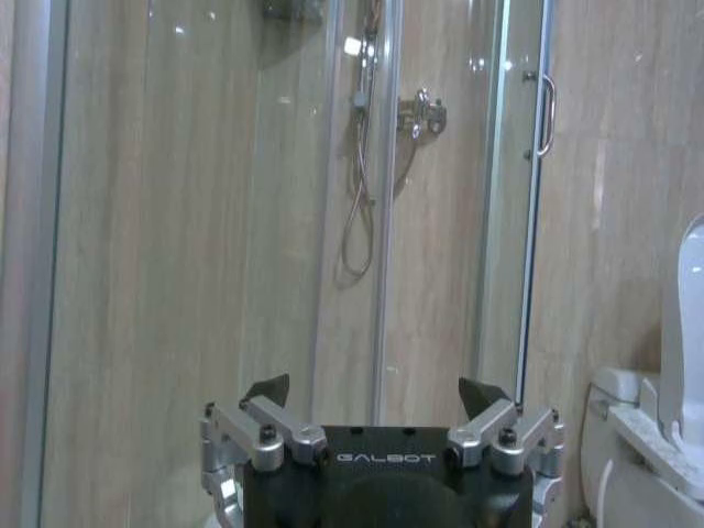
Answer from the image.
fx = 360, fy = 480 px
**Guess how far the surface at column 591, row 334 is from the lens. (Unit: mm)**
Close to 1247 mm.

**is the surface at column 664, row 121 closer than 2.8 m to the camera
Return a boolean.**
True

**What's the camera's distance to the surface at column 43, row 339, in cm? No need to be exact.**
Roughly 45 cm from the viewpoint.

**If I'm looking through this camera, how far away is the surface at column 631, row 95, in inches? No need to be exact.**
49 in from the camera.

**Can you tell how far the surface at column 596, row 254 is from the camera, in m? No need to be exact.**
1.25 m, roughly.

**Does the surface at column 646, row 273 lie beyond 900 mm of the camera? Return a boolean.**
True

